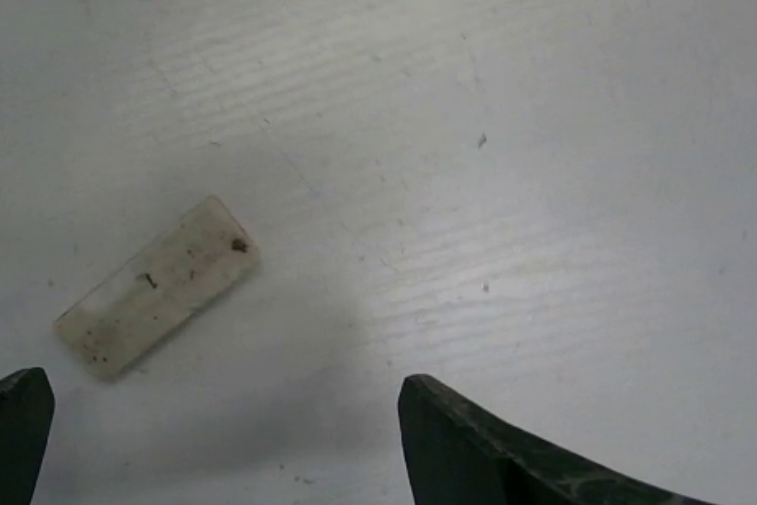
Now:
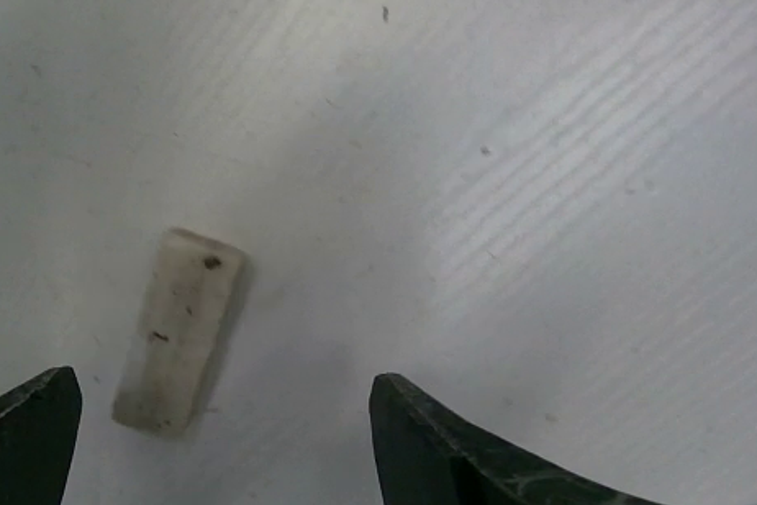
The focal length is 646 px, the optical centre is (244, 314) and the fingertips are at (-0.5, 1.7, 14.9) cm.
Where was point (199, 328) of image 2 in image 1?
[188, 293]
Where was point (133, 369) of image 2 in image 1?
[104, 296]
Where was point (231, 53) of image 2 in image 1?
[352, 89]
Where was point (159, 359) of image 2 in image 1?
[135, 301]
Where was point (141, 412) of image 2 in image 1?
[86, 337]
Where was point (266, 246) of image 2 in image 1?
[282, 259]
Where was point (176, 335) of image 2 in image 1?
[165, 287]
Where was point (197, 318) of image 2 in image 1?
[193, 284]
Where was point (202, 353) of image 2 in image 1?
[177, 316]
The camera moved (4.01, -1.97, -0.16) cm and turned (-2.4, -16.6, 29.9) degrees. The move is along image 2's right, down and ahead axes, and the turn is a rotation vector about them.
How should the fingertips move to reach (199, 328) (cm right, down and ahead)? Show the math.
Match in image 1: (188, 293)
Lens distortion: small
Corrected for the turn = (188, 293) rotated by (2.4, 16.6, -29.9) degrees = (358, 249)
Disparity in x = 358 - 199 = 159 px
Pixels from centre = 358 - 244 = 114 px
Depth = (focal length × move right - pixels from centre × move ahead) / disparity = (646 × 4.01 - 114 × (-0.16)) / 159 = (2590.46 - (-18.24)) / 159 = 2608.7 / 159 = 16.4 cm
Right of the camera = (x - centre x) × depth / focal length = (199 - 244) × 16.4 / 646 = -1.1 cm
Down from the camera = (y - centre y) × depth / focal length = (328 - 314) × 16.4 / 646 = 0.4 cm
Offset = (right, down, depth) - fingertips = (-1.1, 0.4, 16.4) - (-0.5, 1.7, 14.9) = (-0.6, -1.3, 1.5) cm
If I closed now, would that point be between the fingertips? no
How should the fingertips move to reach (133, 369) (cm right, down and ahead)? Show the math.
Match in image 1: (104, 296)
Lens distortion: small
Corrected for the turn = (104, 296) rotated by (2.4, 16.6, -29.9) degrees = (288, 294)
Disparity in x = 288 - 133 = 155 px
Pixels from centre = 288 - 244 = 44 px
Depth = (focal length × move right - pixels from centre × move ahead) / disparity = (646 × 4.01 - 44 × (-0.16)) / 155 = (2590.46 - (-7.04)) / 155 = 2597.5 / 155 = 16.8 cm
Right of the camera = (x - centre x) × depth / focal length = (133 - 244) × 16.8 / 646 = -2.9 cm
Down from the camera = (y - centre y) × depth / focal length = (369 - 314) × 16.8 / 646 = 1.4 cm
Offset = (right, down, depth) - fingertips = (-2.9, 1.4, 16.8) - (-0.5, 1.7, 14.9) = (-2.4, -0.3, 1.9) cm
If I closed now, would that point be between the fingertips? maybe
